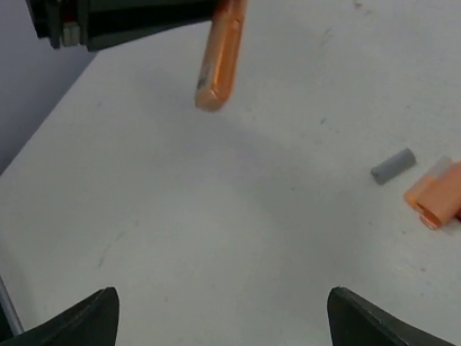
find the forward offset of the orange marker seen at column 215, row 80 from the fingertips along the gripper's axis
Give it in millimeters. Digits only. 107
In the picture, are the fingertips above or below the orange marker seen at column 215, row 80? below
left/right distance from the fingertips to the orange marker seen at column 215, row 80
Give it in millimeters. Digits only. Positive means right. -4
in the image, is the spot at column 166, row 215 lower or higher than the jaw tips higher
